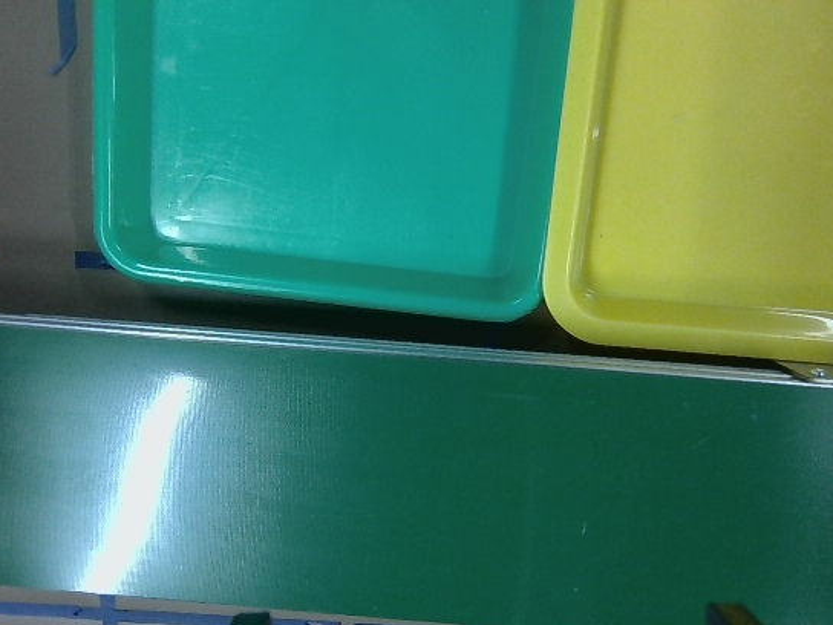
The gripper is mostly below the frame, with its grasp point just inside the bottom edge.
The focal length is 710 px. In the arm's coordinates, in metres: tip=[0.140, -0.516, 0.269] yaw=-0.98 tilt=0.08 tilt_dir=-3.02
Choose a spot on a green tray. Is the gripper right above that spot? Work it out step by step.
Green tray: at (323, 138)
Where the gripper would land: (471, 407)
Offset right in the picture: about -0.079 m
Offset up in the picture: about 0.139 m
Picture right, in the arm's axes = (cos(yaw), sin(yaw)) = (cos(-0.98), sin(-0.98)) = (0.557, -0.830)
Picture up, in the arm's axes = (-sin(yaw), cos(yaw)) = (0.830, 0.557)
Move = offset right * picture right + offset up * picture up = -0.079 * (0.557, -0.830) + 0.139 * (0.830, 0.557) = (0.071, 0.143) m
New position = tip + move = (0.140, -0.516) + (0.071, 0.143) = (0.211, -0.373) m
Length of the move = sqrt(0.071^2 + 0.143^2) = 0.160 m
Lined up (within 0.02 m)? 0.160 >= 0.02, so no
